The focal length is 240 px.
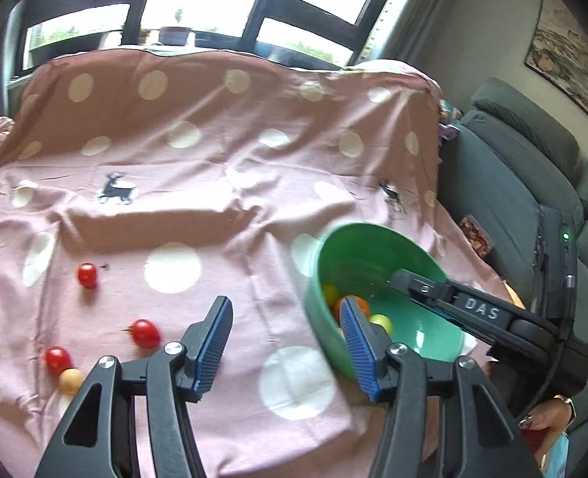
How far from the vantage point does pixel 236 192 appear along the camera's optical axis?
318mm

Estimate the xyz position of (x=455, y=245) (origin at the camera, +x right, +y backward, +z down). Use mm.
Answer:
(451, -563, 18)

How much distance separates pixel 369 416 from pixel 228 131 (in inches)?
20.21

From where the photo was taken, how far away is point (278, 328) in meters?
0.215

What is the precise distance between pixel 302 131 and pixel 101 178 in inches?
17.13

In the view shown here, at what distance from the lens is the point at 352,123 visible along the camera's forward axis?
0.550m

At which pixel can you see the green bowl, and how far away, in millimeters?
(322, 318), 191 millimeters

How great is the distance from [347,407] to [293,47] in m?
1.474

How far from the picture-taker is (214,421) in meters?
0.150

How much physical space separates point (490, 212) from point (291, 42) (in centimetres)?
122.8

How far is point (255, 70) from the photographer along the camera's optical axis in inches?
18.73

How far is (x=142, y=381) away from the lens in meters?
0.059

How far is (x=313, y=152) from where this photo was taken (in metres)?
0.528

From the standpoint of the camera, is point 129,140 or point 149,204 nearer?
point 149,204

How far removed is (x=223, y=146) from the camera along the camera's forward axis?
0.427m

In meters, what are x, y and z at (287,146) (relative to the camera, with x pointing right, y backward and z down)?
(-0.014, -0.499, -0.202)

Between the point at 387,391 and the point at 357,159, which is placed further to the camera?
the point at 357,159

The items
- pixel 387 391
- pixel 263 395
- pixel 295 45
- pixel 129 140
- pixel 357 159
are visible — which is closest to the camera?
pixel 387 391
